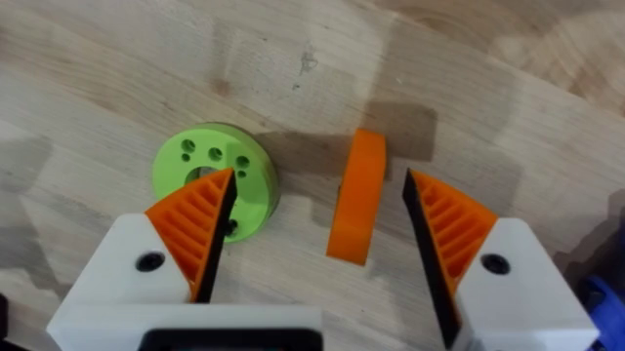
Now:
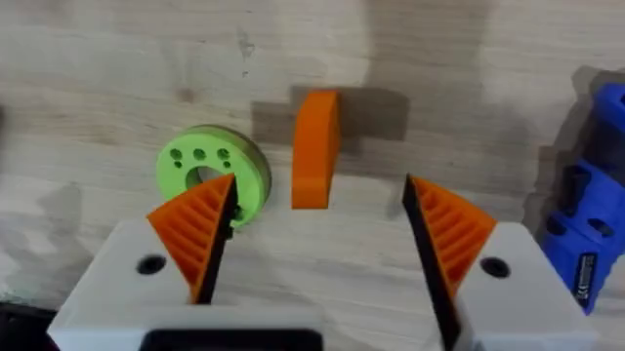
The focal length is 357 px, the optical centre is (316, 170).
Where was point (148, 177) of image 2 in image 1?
[139, 159]
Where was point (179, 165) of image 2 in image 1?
[186, 158]
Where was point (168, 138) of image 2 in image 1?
[181, 125]
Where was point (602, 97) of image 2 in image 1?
out of view
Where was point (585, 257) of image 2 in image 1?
out of view
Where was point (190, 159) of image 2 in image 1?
[203, 156]
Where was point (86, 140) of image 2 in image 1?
[82, 96]
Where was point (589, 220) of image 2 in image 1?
hidden
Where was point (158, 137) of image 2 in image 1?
[170, 120]
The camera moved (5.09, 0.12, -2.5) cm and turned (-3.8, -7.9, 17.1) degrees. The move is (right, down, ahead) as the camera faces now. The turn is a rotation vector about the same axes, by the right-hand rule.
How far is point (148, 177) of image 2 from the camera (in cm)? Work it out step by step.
Same point in image 1: (139, 159)
Lens distortion: small
Without the rotation = (139, 159) rotated by (3.8, 7.9, -17.1) degrees = (197, 179)
Shift in x = 197 - 148 = 49 px
Pixels from centre = 197 - 316 = -119 px
Depth = (focal length * move right - pixels from centre * move ahead) / shift = (357 * 5.09 - (-119) * (-2.5)) / 49 = (1817.13 - 297.5) / 49 = 1519.63 / 49 = 31.0 cm
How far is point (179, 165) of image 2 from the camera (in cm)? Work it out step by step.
Same point in image 1: (186, 158)
Lens distortion: small
Without the rotation = (186, 158) rotated by (3.8, 7.9, -17.1) degrees = (237, 166)
Shift in x = 237 - 179 = 58 px
Pixels from centre = 237 - 316 = -79 px
Depth = (focal length * move right - pixels from centre * move ahead) / shift = (357 * 5.09 - (-79) * (-2.5)) / 58 = (1817.13 - 197.5) / 58 = 1619.63 / 58 = 27.9 cm
